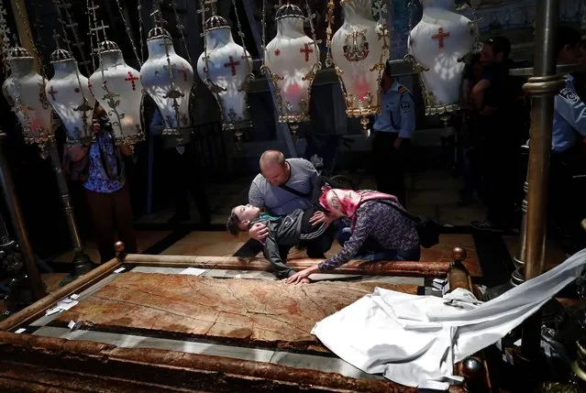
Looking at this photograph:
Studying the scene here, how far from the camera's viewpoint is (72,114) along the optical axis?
243cm

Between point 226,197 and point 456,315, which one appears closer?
point 456,315

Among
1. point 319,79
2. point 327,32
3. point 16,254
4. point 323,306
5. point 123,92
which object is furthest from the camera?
point 319,79

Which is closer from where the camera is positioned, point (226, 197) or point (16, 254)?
point (16, 254)

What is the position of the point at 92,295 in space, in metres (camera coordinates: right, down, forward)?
(-1.55, 0.76, 3.06)

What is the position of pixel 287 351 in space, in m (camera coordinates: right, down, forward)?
(-0.03, 0.86, 2.21)

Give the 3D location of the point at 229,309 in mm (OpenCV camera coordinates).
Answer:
(-419, 747, 2637)

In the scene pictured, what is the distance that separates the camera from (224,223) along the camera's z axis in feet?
22.4

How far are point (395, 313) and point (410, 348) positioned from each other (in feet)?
1.00

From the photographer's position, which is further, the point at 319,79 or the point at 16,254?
the point at 319,79

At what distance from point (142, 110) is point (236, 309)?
4.53 ft

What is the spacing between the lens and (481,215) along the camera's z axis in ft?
18.9

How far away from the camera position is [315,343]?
2.20m

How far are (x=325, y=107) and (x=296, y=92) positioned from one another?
6982mm

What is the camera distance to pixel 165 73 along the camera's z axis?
1.96 meters

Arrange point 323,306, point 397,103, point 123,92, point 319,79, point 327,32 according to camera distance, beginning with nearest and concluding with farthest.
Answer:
point 327,32 < point 123,92 < point 323,306 < point 397,103 < point 319,79

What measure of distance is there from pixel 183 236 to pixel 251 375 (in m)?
4.80

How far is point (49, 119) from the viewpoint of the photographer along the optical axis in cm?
281

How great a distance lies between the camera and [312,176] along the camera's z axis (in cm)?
389

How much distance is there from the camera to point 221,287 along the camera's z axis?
2951mm

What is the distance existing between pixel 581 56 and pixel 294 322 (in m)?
3.25

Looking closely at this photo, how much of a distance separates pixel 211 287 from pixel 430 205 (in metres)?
4.53

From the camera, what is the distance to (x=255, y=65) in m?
7.75
